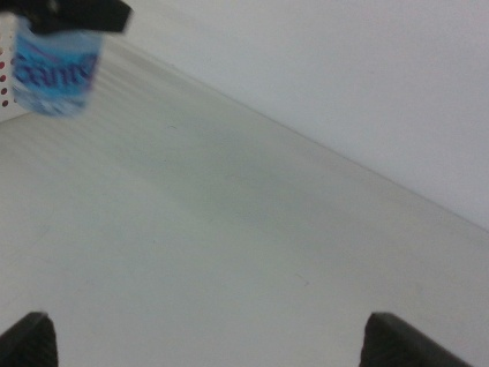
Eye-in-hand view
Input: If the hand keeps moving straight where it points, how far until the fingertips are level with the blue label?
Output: 0.290 m
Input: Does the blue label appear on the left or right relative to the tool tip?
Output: left
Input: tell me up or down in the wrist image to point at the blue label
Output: up
